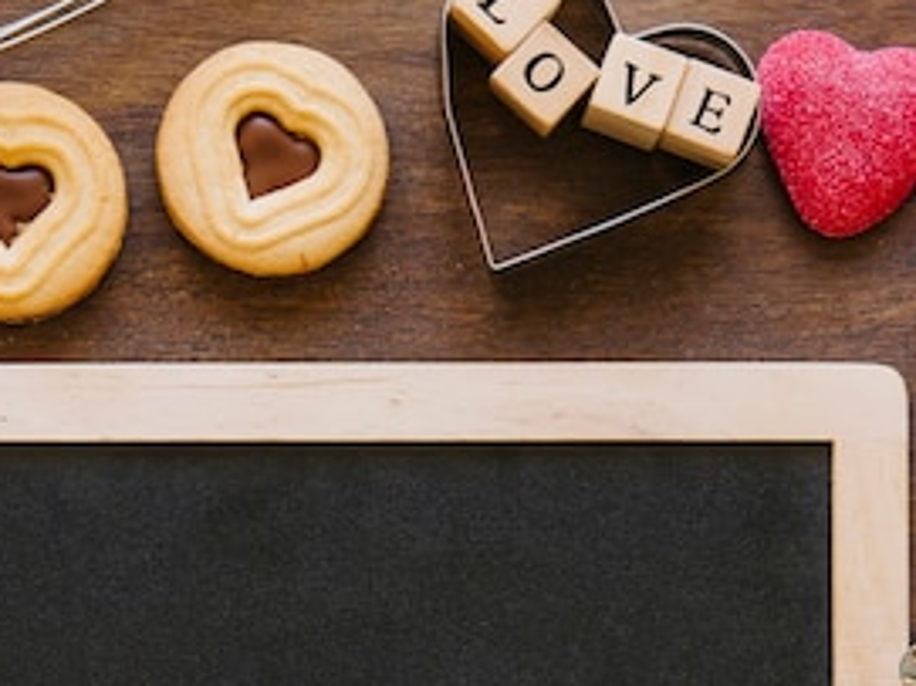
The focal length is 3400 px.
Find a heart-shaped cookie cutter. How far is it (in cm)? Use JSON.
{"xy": [572, 153], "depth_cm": 76.6}
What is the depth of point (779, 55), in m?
0.762
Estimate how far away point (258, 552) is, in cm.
76.3
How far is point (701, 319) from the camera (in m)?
0.769
